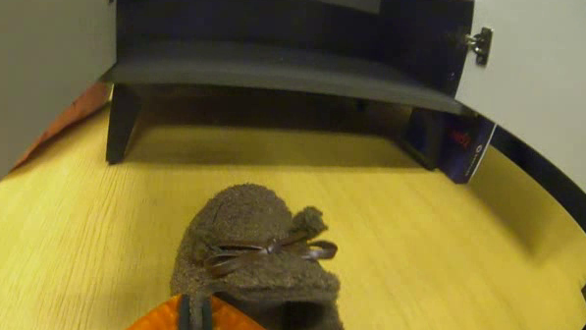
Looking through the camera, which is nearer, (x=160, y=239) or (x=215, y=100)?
(x=160, y=239)

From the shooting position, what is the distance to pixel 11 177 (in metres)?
0.263

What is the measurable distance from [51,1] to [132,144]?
0.968 feet

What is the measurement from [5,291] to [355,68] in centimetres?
53.3

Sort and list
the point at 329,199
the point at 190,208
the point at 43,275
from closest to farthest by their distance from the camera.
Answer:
the point at 43,275
the point at 190,208
the point at 329,199

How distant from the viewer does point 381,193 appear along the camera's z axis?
1.304 ft

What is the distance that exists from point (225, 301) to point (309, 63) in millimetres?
374

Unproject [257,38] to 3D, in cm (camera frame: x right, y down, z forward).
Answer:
(-5.0, -25.7, 52.3)

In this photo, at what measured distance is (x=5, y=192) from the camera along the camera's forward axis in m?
0.240

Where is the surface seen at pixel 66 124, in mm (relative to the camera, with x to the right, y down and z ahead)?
(-302, -68, 341)

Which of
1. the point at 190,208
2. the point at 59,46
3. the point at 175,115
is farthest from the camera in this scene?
the point at 175,115

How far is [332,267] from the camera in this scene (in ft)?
0.908

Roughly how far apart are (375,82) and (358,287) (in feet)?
0.927

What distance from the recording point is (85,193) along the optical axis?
0.915ft

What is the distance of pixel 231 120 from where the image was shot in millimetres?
492

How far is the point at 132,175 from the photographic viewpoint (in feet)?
1.061

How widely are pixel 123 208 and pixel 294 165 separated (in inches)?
8.82

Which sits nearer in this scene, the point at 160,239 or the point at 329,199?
the point at 160,239

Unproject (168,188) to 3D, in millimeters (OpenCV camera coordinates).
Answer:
(-135, 29, 321)

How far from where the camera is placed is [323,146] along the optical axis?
474mm

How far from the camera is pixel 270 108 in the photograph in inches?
22.27

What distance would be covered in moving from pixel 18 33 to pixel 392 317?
337 millimetres

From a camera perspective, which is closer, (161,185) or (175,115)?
(161,185)
